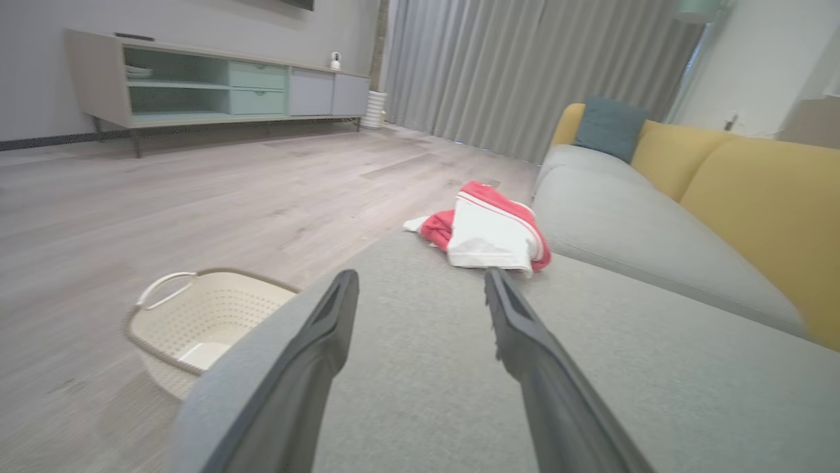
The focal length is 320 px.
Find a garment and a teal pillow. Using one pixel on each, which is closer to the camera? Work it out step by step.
Garment: at (488, 235), depth ~ 40.6 cm
Teal pillow: at (613, 120), depth ~ 244.4 cm
Depths: 40.6 < 244.4
Answer: garment
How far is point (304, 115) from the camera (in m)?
2.369
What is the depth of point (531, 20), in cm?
319.9
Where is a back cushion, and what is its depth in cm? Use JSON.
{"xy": [762, 194], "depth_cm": 92.1}
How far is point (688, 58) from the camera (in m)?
2.841
